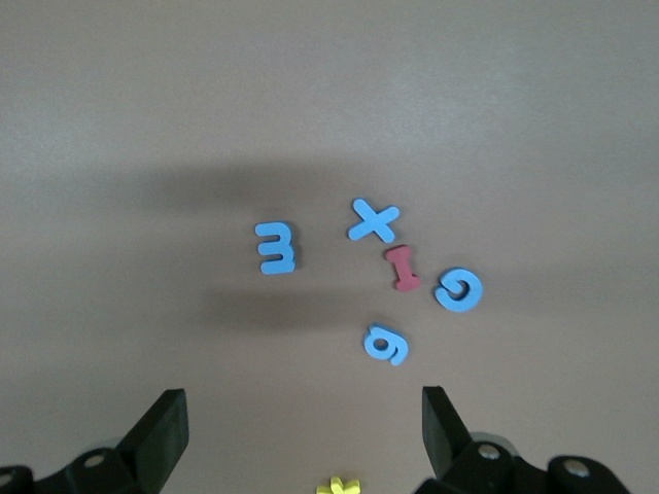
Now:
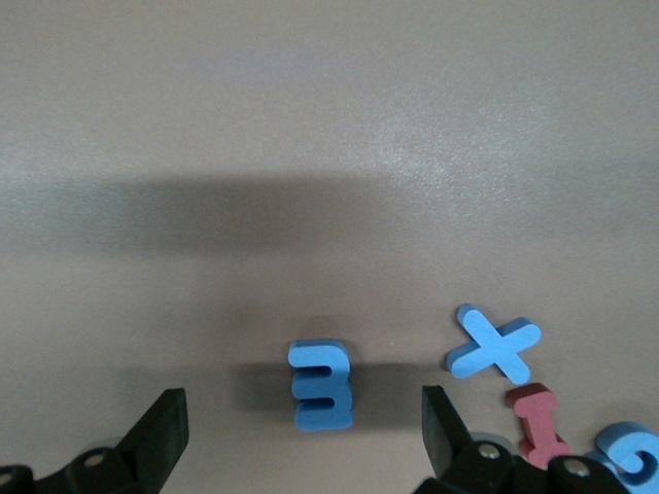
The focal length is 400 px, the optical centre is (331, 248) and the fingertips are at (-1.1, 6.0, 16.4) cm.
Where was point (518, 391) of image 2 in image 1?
[390, 249]
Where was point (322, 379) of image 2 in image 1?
[275, 242]
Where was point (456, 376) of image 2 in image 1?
[352, 238]
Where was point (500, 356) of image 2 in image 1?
[376, 226]
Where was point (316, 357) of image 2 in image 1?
[271, 229]
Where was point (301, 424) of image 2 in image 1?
[264, 270]
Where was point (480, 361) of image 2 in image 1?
[365, 230]
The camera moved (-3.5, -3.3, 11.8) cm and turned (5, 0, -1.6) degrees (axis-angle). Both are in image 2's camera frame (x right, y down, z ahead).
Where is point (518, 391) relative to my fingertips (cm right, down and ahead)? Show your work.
In image 1: (390, 249)
Lens distortion: small
Without the rotation = (390, 249) rotated by (-5, 0, 1.6) degrees = (390, 286)
Shift in x = 390 - 518 = -128 px
Pixels from centre = 390 - 331 = 59 px
Depth = (focal length * move right - pixels from centre * move ahead) / shift = (400 * (-3.5) - 59 * 11.8) / (-128) = (-1400 - 696.2) / (-128) = -2096.2 / (-128) = 16.4 cm
Right of the camera = (x - centre x) * depth / focal length = (518 - 331) * 16.4 / 400 = 7.7 cm
Down from the camera = (y - centre y) * depth / focal length = (391 - 248) * 16.4 / 400 = 5.9 cm
From the fingertips = (right, down, depth) - fingertips = (7.7, 5.9, 16.4) - (-1.1, 6.0, 16.4) = (8.8, -0.1, 0.0) cm
Between the fingers? no
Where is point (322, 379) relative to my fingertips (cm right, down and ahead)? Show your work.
In image 1: (275, 242)
Lens distortion: small
Without the rotation = (275, 242) rotated by (-5, 0, 1.6) degrees = (275, 275)
Shift in y = 275 - 379 = -104 px
Pixels from centre = 275 - 248 = 27 px
Depth = (focal length * move down - pixels from centre * move ahead) / shift = (400 * (-3.3) - 27 * 11.8) / (-104) = (-1320 - 318.6) / (-104) = -1638.6 / (-104) = 15.8 cm
Right of the camera = (x - centre x) * depth / focal length = (322 - 331) * 15.8 / 400 = -0.4 cm
Down from the camera = (y - centre y) * depth / focal length = (379 - 248) * 15.8 / 400 = 5.2 cm
From the fingertips = (right, down, depth) - fingertips = (-0.4, 5.2, 15.8) - (-1.1, 6.0, 16.4) = (0.7, -0.8, -0.6) cm
Between the fingers? yes
